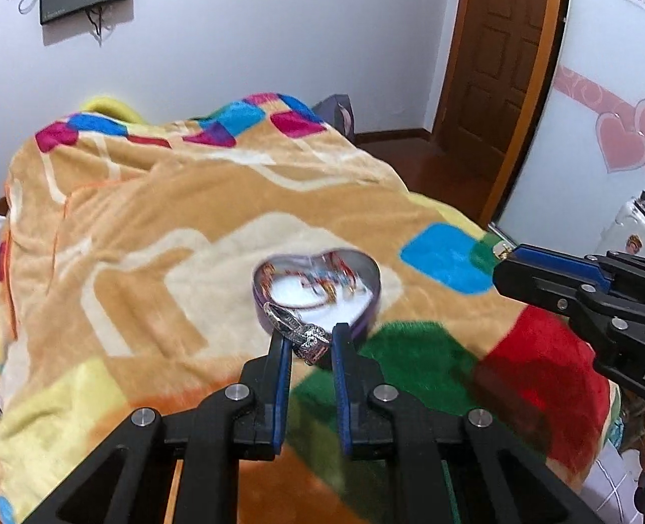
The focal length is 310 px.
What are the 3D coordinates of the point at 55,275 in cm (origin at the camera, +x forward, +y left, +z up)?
(31.1, 37.2, -2.1)

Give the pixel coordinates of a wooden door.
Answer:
(508,43)

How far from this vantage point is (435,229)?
0.338 meters

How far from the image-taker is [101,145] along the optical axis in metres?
0.428

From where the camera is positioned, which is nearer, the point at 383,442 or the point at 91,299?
the point at 383,442

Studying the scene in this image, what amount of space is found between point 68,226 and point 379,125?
193.0 cm

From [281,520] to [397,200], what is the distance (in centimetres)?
35.1

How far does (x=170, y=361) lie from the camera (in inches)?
7.29

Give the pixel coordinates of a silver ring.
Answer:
(307, 339)

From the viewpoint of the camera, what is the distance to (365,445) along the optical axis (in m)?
0.066

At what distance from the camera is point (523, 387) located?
0.193 meters

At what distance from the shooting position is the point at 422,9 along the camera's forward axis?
137.5 centimetres

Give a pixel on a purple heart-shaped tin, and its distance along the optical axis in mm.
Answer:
[317,287], 246 mm

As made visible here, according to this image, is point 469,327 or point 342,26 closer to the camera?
point 469,327

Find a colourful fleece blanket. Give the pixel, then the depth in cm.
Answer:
(162, 244), 27.6 cm

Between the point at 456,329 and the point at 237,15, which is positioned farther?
the point at 237,15

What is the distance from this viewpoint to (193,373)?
0.190 m

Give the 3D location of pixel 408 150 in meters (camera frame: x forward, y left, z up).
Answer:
(1.961, -0.592, 0.756)

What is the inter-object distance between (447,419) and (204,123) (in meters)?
0.812

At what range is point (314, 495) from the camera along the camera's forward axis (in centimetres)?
13.3

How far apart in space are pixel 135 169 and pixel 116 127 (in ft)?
0.680
